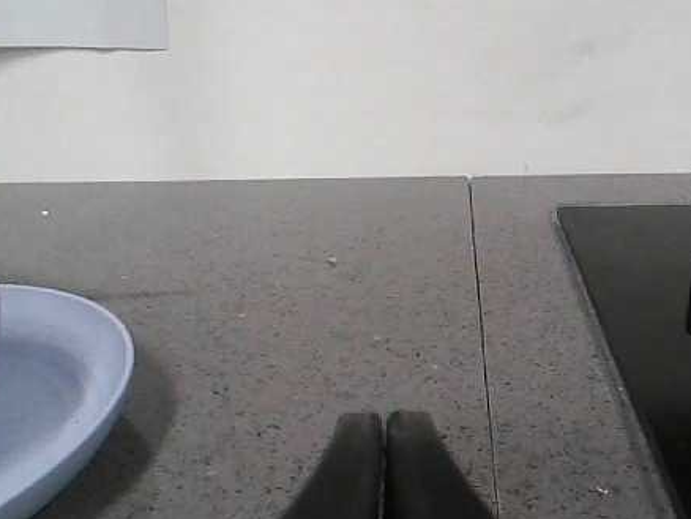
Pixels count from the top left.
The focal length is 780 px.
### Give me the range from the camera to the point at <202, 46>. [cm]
From the lens, the point at <202, 46> is about 65.9 centimeters away.

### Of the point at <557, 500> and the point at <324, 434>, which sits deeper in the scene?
Between the point at <324, 434> and the point at <557, 500>, the one that lies farther from the camera is the point at <324, 434>.

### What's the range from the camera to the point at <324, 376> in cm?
The camera sees the point at <324, 376> at a depth of 35.1 centimeters.

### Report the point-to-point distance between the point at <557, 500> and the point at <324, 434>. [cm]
The point at <324, 434> lies at a distance from the point at <557, 500> of about 9.4 centimeters.

